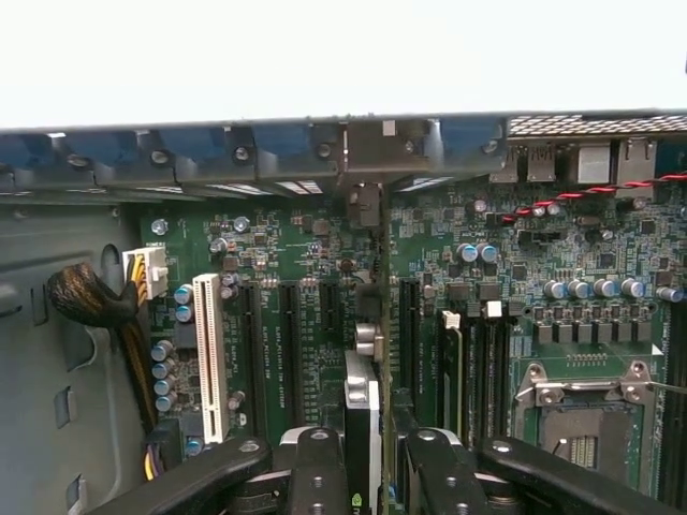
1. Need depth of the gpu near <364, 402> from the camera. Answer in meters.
roughly 0.142 m
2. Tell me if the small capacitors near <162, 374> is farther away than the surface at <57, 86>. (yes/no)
yes
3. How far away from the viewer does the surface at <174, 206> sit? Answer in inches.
roughly 8.4 in
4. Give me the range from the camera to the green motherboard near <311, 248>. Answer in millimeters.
roughly 216 mm
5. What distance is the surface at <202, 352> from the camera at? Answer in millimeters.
roughly 209 mm
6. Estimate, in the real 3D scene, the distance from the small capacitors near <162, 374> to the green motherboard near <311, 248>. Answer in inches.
roughly 4.0 in
